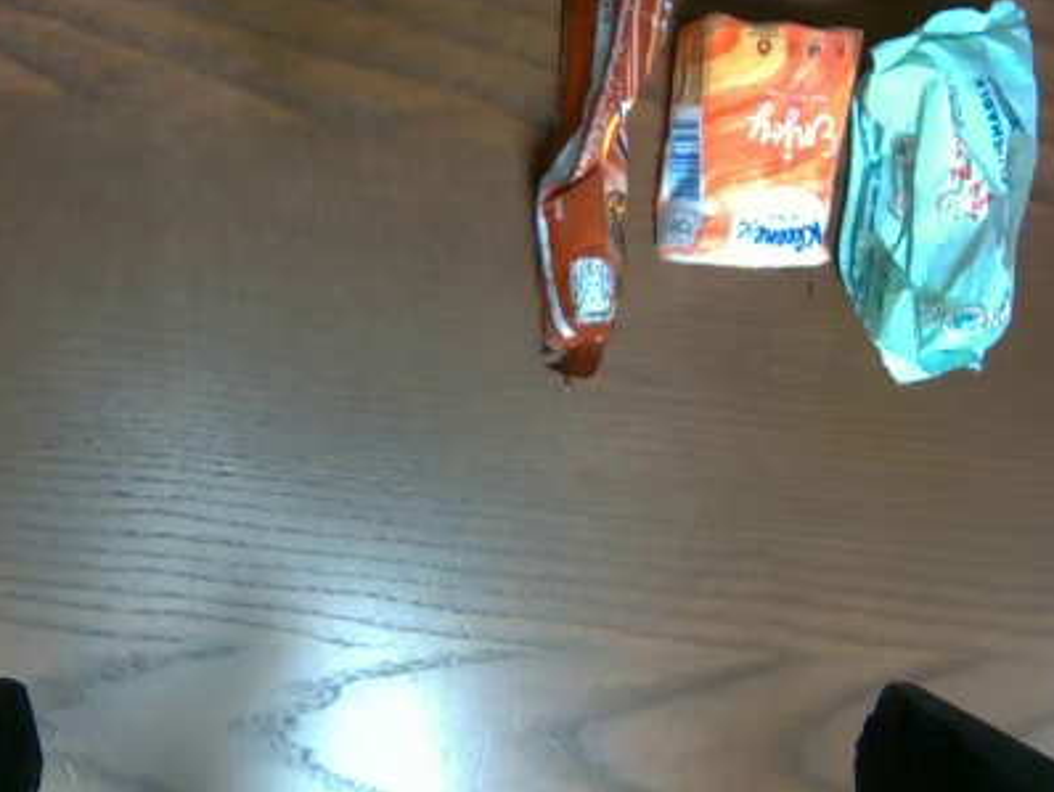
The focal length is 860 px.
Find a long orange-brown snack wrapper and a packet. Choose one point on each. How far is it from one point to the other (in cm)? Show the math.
Long orange-brown snack wrapper: at (583, 287), depth ≈ 25.4 cm
Packet: at (766, 75), depth ≈ 25.7 cm
Offset in the image plane ≈ 8.5 cm
Depth offset = 25.7 - 25.4 = 0.3 cm
Distance = √(offset in the image plane² + depth offset²) = √(8.5² + 0.3²) = 8.5 cm
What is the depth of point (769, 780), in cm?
35.4
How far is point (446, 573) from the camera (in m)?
0.314
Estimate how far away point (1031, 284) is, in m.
0.320
